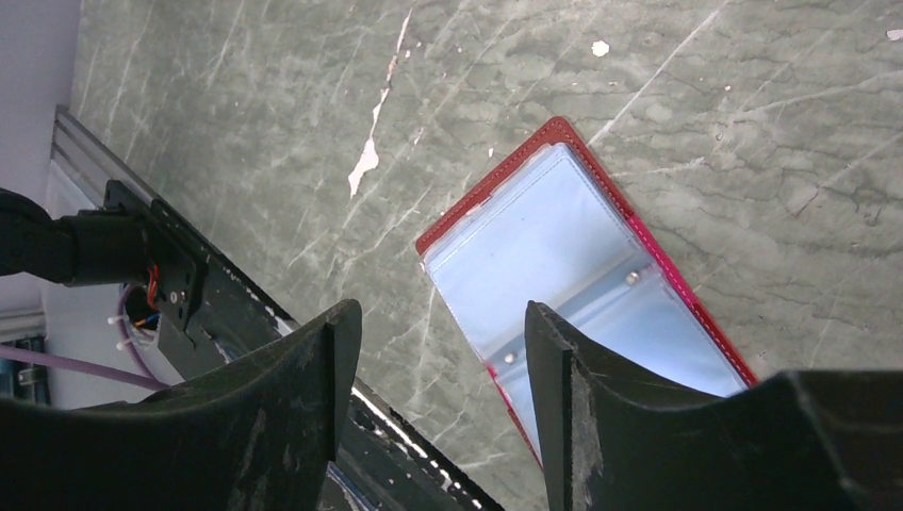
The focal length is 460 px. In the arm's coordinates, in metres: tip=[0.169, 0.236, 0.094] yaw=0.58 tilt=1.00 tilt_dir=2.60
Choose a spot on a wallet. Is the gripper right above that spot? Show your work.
Wallet: pixel (543, 240)
Where the gripper would land: (540, 292)
Offset right in the picture ~ 0.002 m
Offset up in the picture ~ 0.024 m
Picture right, in the arm's axes = (cos(yaw), sin(yaw)) = (cos(0.58), sin(0.58)) = (0.836, 0.548)
Picture up, in the arm's axes = (-sin(yaw), cos(yaw)) = (-0.548, 0.836)
Move = offset right * picture right + offset up * picture up = 0.002 * (0.836, 0.548) + 0.024 * (-0.548, 0.836) = (-0.011, 0.021) m
New position = tip + move = (0.169, 0.236) + (-0.011, 0.021) = (0.158, 0.257) m
Length of the move = sqrt((-0.011)**2 + 0.021**2) = 0.024 m
Lined up (within 0.02 m)? 0.024 >= 0.02, so no
